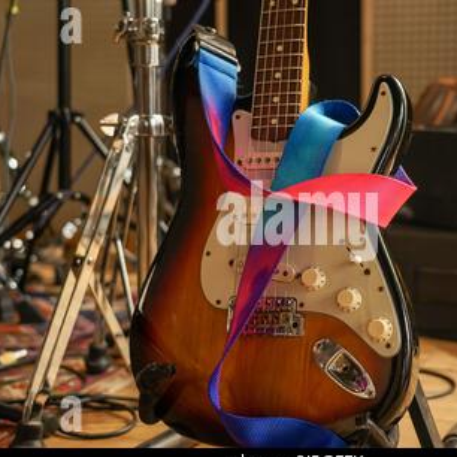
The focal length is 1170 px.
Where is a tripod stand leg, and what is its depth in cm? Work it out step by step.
Position in the image: (76, 284)
Opposite edges: (23, 442), (133, 117)
Size in pixels = sqrt((133 - 23)**2 + (442 - 117)**2) = 343 px
Actual size ~ 44.4 cm
Depth = focal length * actual size / size in pixels = 1170 * 44.4 / 343 = 151.5 cm
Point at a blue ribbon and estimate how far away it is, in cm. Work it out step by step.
Position in the image: (290, 172)
Opposite edges: (233, 64), (272, 447)
Size in pixels = sqrt((272 - 233)**2 + (447 - 64)**2) = 385 px
Actual size ~ 42.5 cm
Depth = focal length * actual size / size in pixels = 1170 * 42.5 / 385 = 129.2 cm
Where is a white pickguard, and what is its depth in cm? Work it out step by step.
Position in the image: (311, 257)
Opposite edges: (308, 326), (383, 84)
Size in pixels = sqrt((383 - 308)**2 + (326 - 84)**2) = 253 px
Actual size ~ 27.8 cm
Depth = focal length * actual size / size in pixels = 1170 * 27.8 / 253 = 128.6 cm
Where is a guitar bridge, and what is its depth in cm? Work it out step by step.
Position in the image: (272, 318)
Opposite edges: (227, 315), (303, 320)
Size in pixels = sqrt((303 - 227)**2 + (320 - 315)**2) = 76 px
Actual size ~ 8.5 cm
Depth = focal length * actual size / size in pixels = 1170 * 8.5 / 76 = 130.9 cm
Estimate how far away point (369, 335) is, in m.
1.265
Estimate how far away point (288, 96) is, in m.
1.353
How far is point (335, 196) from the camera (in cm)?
125.3
